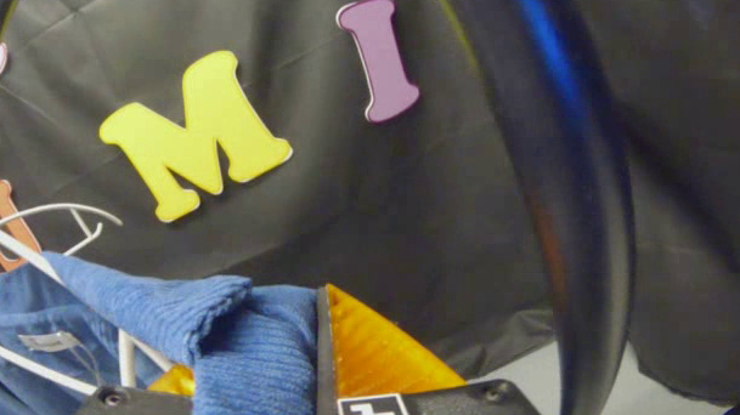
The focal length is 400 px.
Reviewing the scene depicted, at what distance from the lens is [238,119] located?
711 millimetres

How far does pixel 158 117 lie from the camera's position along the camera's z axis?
2.193ft

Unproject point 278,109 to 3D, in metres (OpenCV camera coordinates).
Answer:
(-0.178, -0.217, 0.727)

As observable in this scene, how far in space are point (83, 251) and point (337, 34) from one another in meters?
0.798

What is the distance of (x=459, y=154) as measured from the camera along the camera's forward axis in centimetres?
86.4

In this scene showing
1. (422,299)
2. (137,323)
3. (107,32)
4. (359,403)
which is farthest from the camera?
(422,299)

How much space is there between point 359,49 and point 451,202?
1.460 ft

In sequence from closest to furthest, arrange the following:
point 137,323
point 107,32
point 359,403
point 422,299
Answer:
1. point 359,403
2. point 137,323
3. point 107,32
4. point 422,299

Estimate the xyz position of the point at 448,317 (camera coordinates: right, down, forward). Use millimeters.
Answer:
(233, 362, 1067)

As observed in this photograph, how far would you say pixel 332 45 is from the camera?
2.339 ft

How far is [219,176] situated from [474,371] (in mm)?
1116

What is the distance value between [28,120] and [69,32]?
9.59 inches

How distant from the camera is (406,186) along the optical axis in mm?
860

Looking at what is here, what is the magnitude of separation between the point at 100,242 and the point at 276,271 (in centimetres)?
40.9

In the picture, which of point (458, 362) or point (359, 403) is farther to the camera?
point (458, 362)

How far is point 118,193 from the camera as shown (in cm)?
69.8

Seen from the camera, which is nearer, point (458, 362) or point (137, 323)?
point (137, 323)

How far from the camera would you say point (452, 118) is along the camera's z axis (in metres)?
0.832

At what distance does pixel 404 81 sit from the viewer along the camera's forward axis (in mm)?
768

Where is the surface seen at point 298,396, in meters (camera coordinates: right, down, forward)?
(-0.015, 0.054, 0.085)

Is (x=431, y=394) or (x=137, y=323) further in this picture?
(x=137, y=323)

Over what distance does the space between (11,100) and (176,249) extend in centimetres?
54.3

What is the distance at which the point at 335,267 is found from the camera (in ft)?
2.891
